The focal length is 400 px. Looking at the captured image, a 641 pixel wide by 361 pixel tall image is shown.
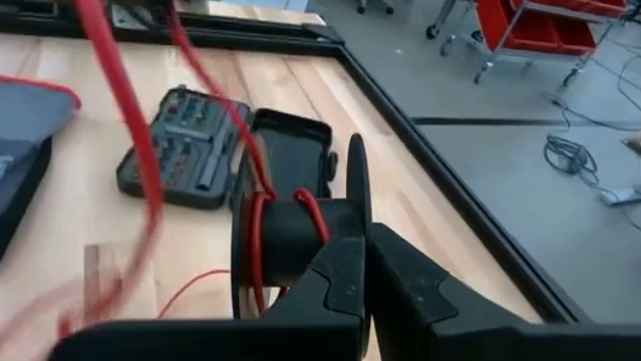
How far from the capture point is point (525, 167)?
7.057 ft

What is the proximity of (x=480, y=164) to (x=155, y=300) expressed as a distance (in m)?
2.014

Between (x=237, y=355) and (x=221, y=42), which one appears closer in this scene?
(x=237, y=355)

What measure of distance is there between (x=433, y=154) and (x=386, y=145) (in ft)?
0.192

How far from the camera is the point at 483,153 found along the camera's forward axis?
2133 millimetres

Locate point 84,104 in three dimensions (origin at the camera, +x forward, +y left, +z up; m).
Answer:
(0.407, 0.242, 0.078)

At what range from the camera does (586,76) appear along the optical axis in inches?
145.56

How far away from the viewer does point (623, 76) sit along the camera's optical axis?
3978mm

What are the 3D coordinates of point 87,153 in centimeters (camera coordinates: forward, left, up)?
(36.0, 21.1, 2.5)

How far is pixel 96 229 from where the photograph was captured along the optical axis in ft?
1.005

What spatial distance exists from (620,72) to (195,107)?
504.9cm

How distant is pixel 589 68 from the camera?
3.898 metres

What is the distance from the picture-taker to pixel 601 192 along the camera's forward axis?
2171 mm

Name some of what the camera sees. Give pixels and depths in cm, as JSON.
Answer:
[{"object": "small black spool", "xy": [284, 240], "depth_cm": 12.5}, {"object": "dark bit case", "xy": [180, 142], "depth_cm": 37.8}]

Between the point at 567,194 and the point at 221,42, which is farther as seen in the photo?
the point at 567,194

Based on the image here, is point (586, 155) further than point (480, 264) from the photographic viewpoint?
Yes

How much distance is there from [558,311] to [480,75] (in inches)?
111.79

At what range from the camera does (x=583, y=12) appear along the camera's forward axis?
2838 mm
